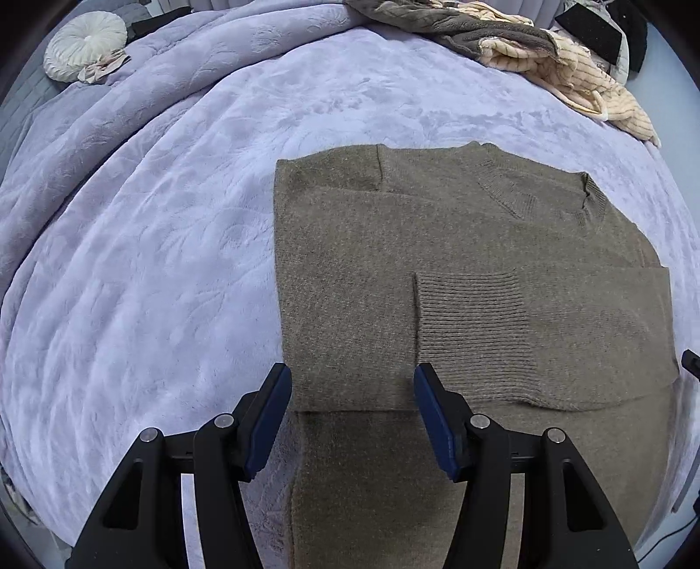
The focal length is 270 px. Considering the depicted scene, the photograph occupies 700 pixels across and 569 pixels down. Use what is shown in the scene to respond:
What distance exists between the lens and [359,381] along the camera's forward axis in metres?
0.140

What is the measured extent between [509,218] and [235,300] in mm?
205

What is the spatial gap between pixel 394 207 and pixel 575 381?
18.3 cm

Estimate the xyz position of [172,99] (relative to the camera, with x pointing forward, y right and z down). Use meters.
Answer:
(0.215, -0.230, -0.254)

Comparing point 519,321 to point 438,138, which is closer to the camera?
point 519,321

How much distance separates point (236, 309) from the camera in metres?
0.156

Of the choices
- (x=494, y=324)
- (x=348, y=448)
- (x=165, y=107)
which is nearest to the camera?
(x=348, y=448)

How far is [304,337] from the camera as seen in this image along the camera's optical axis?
14.6 centimetres

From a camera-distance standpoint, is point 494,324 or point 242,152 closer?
point 494,324

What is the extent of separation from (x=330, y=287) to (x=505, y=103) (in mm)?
316

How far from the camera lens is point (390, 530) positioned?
0.368 feet

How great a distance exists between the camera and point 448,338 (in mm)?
149

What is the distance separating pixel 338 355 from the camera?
14.5 centimetres

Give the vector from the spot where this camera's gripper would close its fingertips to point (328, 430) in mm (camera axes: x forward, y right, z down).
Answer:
(3, -13, 36)

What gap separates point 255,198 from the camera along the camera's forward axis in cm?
17.9

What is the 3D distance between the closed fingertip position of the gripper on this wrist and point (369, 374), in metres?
0.016

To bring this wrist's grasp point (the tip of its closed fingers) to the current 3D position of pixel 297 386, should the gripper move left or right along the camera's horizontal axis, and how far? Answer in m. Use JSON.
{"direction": "left", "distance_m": 0.029}

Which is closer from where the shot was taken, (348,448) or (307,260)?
(348,448)

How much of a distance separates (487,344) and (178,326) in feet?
0.643

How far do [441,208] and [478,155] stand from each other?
0.082m

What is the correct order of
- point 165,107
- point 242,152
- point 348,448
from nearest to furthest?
point 348,448
point 242,152
point 165,107

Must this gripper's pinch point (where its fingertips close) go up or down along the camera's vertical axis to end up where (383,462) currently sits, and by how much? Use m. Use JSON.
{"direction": "down", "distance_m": 0.055}

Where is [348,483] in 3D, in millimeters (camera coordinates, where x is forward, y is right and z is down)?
(123, -2, 101)

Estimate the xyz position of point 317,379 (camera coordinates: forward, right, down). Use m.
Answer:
(0.139, -0.018, 0.043)

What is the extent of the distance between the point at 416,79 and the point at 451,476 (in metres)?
0.359

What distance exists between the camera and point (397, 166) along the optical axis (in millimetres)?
186

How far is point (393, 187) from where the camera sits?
180 millimetres
